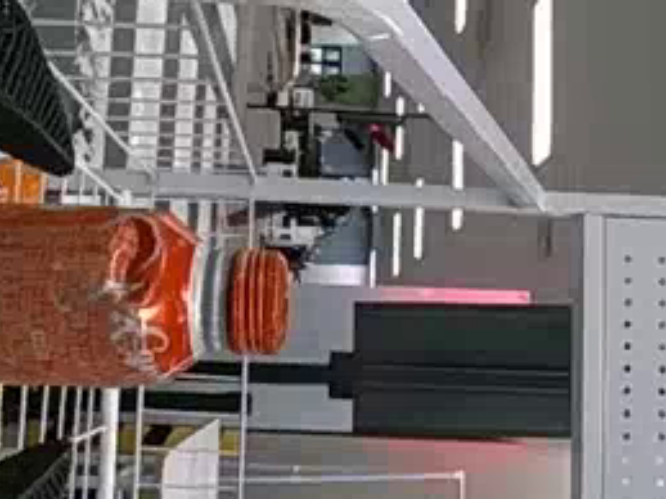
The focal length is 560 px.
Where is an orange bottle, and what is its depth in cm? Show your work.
Location: (83, 297)
Edge pixels: (80, 385), (85, 210)
Apparent size = √((85 − 80)² + (385 − 210)²) = 175 px
True size ≈ 5.8 cm
Distance from the camera = focal length × true size / apparent size = 560 × 5.8 / 175 = 18.6 cm
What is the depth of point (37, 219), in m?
0.180
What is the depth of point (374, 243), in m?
8.775
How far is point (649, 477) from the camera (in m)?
0.392
